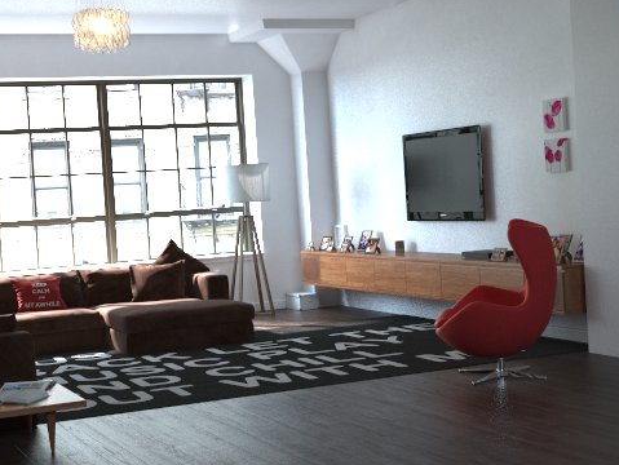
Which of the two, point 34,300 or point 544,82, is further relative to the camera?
point 34,300

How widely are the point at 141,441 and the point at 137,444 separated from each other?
90 millimetres

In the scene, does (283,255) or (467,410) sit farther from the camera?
(283,255)

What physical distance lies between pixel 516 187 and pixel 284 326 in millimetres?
2741

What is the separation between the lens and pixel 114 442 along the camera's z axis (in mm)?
6117

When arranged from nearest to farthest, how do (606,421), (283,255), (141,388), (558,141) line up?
(606,421) → (141,388) → (558,141) → (283,255)

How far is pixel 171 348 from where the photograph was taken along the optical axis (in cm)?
955

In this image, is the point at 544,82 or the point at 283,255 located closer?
the point at 544,82

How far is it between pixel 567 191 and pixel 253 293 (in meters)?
4.56

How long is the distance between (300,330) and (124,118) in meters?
3.31

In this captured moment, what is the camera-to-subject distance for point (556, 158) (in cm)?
881

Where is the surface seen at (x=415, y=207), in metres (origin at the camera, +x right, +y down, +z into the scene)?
(0.99, -0.24, 10.72)

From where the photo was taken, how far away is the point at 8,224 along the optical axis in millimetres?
11619

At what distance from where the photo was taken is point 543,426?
5.87 m

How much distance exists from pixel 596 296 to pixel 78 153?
6.01 m

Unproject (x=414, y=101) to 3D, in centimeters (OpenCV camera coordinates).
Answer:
(98, -123, 1075)

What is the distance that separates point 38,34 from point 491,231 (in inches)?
196

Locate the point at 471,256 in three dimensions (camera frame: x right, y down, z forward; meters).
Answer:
(1.35, 0.20, 9.57)

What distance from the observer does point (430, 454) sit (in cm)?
543

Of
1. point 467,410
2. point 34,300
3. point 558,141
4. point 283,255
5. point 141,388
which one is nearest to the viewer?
point 467,410

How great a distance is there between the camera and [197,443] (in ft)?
19.6

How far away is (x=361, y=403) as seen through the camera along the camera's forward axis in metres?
6.79

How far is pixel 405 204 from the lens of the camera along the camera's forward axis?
11.1 m
